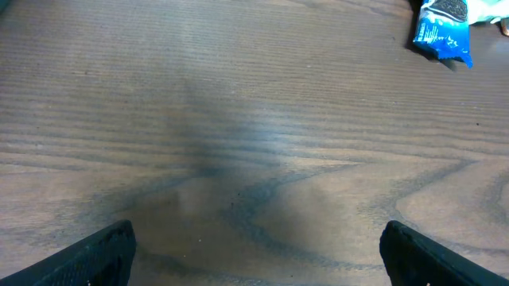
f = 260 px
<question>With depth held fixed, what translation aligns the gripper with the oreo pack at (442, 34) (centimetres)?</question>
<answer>Right by 19.1 cm and up by 5.8 cm</answer>
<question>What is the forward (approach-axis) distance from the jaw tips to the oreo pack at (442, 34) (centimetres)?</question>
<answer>Roughly 21.4 cm</answer>
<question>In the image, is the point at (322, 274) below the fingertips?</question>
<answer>Yes</answer>
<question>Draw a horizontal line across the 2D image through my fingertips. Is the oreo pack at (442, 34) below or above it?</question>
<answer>Above</answer>
